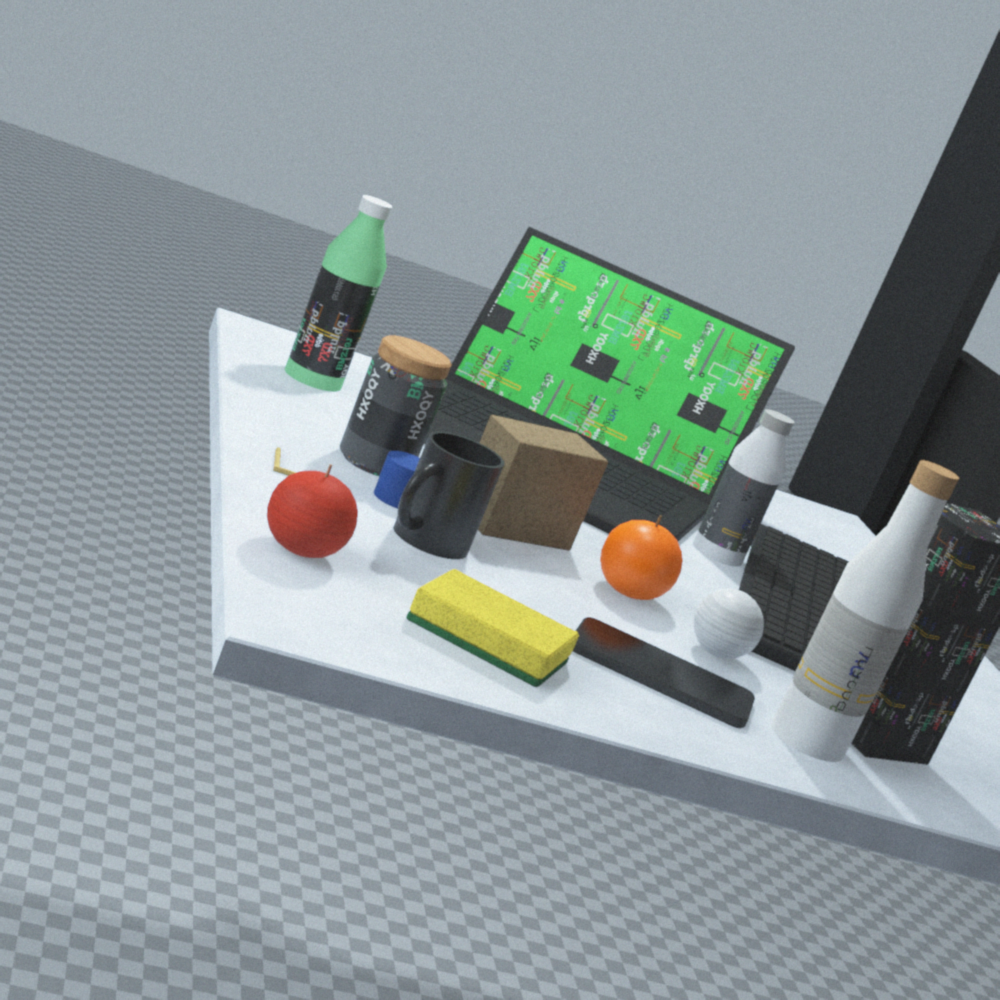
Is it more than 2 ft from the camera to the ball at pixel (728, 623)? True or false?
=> true
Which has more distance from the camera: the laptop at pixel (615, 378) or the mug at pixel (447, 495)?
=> laptop
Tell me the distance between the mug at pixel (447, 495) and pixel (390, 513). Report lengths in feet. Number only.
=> 0.3
